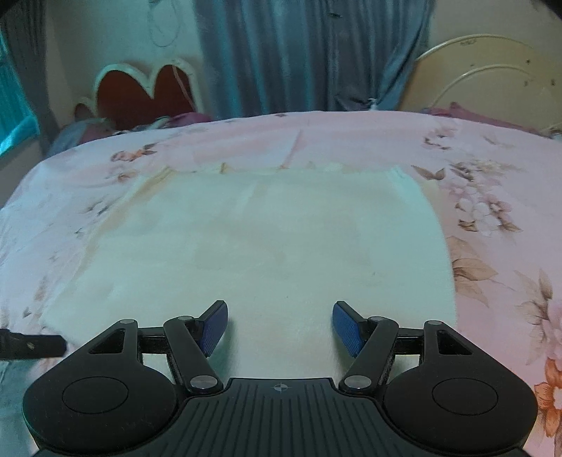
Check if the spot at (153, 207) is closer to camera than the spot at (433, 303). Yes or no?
no
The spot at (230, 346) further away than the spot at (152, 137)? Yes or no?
no
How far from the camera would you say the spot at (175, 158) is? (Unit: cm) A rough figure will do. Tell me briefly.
Estimated at 42 centimeters.
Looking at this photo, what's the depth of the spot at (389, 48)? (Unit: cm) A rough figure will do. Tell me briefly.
Estimated at 107 centimeters.
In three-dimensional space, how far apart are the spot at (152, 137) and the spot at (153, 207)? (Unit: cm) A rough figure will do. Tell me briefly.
About 33 centimeters.
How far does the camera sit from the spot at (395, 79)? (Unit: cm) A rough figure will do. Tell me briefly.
About 116 centimeters.
